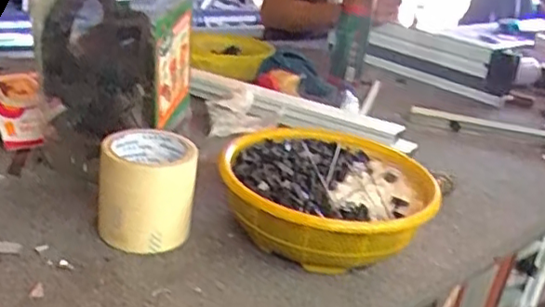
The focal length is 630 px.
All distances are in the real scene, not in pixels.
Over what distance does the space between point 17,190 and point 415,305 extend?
17.33 inches

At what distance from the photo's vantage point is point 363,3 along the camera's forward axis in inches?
49.56

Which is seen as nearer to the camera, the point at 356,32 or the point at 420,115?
the point at 420,115

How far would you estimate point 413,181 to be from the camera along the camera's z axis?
2.282 feet

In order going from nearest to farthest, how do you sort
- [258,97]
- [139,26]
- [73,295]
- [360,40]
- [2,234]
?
[73,295] < [2,234] < [139,26] < [258,97] < [360,40]

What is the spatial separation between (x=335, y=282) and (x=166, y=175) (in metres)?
0.19

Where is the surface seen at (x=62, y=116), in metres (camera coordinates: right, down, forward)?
(-0.247, -0.043, 0.746)

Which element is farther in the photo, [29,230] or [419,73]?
[419,73]

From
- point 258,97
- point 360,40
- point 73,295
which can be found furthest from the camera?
point 360,40

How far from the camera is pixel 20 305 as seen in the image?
52.7cm

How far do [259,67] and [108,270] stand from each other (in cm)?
62.0

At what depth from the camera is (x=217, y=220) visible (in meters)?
0.69

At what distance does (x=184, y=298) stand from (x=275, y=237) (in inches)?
4.01

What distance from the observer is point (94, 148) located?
2.372 ft

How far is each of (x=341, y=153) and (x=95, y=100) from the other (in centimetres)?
28.7

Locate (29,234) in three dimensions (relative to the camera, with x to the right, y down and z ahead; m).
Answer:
(-0.238, 0.080, 0.619)

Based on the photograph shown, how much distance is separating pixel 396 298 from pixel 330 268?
0.07 m

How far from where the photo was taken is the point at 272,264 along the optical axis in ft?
2.10

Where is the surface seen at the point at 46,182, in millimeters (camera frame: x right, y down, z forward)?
(-260, 34, 727)

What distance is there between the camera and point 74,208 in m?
0.69

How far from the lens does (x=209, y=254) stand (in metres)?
0.63

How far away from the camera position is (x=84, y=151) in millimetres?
731
